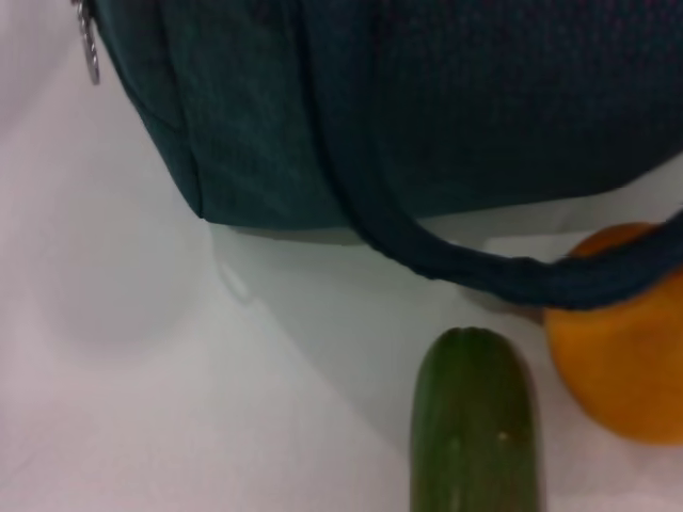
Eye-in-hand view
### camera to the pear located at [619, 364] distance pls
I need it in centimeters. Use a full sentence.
The pear located at [619, 364] has a depth from the camera of 21.0 cm.

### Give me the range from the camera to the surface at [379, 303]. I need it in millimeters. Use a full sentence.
In this image, the depth of the surface at [379, 303] is roughly 254 mm.

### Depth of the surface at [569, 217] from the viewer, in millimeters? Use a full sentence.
Relative to the camera, the surface at [569, 217] sits at a depth of 261 mm.

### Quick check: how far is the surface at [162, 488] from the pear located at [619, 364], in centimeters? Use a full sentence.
Measured point to point, the surface at [162, 488] and the pear located at [619, 364] are 16.8 cm apart.

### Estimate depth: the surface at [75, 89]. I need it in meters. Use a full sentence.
The estimated depth of the surface at [75, 89] from the camera is 0.278 m.

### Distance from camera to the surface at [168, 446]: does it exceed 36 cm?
No.

